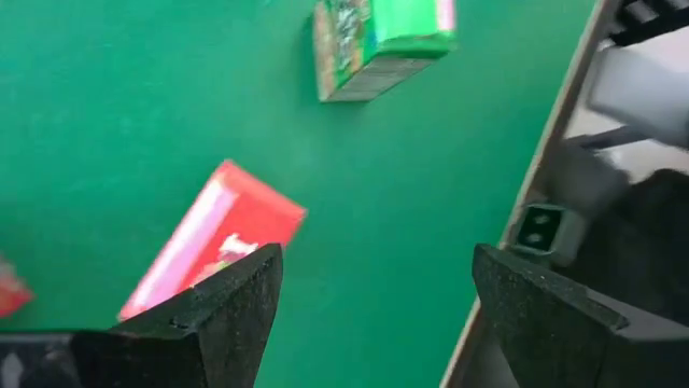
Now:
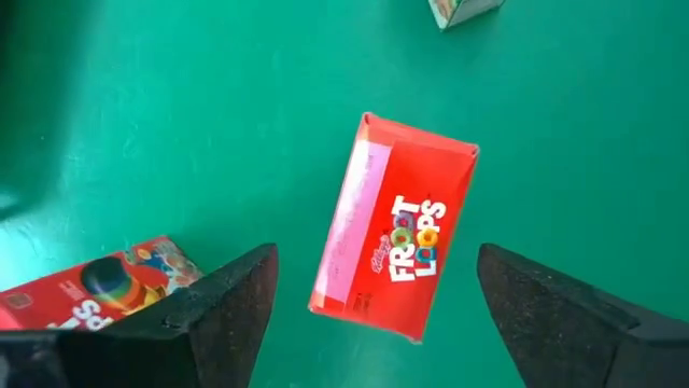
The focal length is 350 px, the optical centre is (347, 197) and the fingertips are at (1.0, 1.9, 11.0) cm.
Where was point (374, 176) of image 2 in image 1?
[217, 213]
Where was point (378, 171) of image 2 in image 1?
[222, 210]
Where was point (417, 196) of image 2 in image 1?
[248, 237]
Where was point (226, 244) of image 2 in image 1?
[41, 236]
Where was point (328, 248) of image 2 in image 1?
[160, 262]
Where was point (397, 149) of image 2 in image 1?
[243, 197]
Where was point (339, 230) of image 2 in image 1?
[175, 249]
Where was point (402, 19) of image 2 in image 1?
[292, 80]
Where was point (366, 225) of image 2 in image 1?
[199, 251]
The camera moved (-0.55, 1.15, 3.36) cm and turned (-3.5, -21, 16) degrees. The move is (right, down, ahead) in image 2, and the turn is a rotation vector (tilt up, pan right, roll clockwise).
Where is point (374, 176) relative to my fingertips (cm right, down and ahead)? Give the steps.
Same point in image 1: (217, 213)
Lens distortion: small
Without the rotation = (217, 213) rotated by (3.5, 21, -16) degrees = (355, 207)
Disparity in y = 207 - 176 = 31 px
Pixels from centre = 207 - 197 = 10 px
Depth = (focal length * move down - pixels from centre * move ahead) / disparity = (350 * 1.15 - 10 * 3.36) / 31 = (402.5 - 33.6) / 31 = 368.9 / 31 = 11.9 cm
Right of the camera = (x - centre x) * depth / focal length = (374 - 347) * 11.9 / 350 = 0.9 cm
Down from the camera = (y - centre y) * depth / focal length = (176 - 197) * 11.9 / 350 = -0.7 cm
Offset = (right, down, depth) - fingertips = (0.9, -0.7, 11.9) - (1.0, 1.9, 11.0) = (-0.1, -2.6, 0.9) cm
If I closed now, would that point be between the fingertips? no
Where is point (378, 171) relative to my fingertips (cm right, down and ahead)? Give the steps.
Same point in image 1: (222, 210)
Lens distortion: small
Without the rotation = (222, 210) rotated by (3.5, 21, -16) degrees = (359, 203)
Disparity in y = 203 - 171 = 32 px
Pixels from centre = 203 - 197 = 6 px
Depth = (focal length * move down - pixels from centre * move ahead) / disparity = (350 * 1.15 - 6 * 3.36) / 32 = (402.5 - 20.16) / 32 = 382.34 / 32 = 11.9 cm
Right of the camera = (x - centre x) * depth / focal length = (378 - 347) * 11.9 / 350 = 1.1 cm
Down from the camera = (y - centre y) * depth / focal length = (171 - 197) * 11.9 / 350 = -0.9 cm
Offset = (right, down, depth) - fingertips = (1.1, -0.9, 11.9) - (1.0, 1.9, 11.0) = (0.1, -2.8, 0.9) cm
If I closed now, would that point be between the fingertips? no
